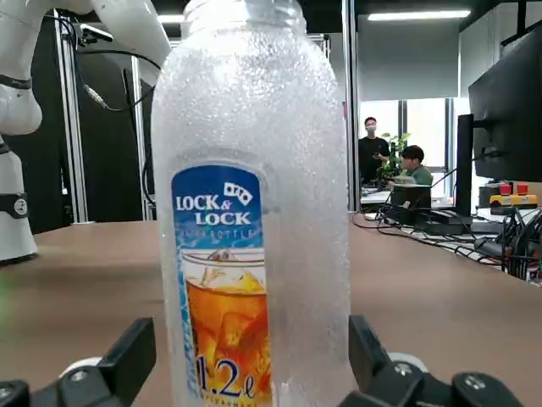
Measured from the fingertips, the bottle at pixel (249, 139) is 3.4 inches away.
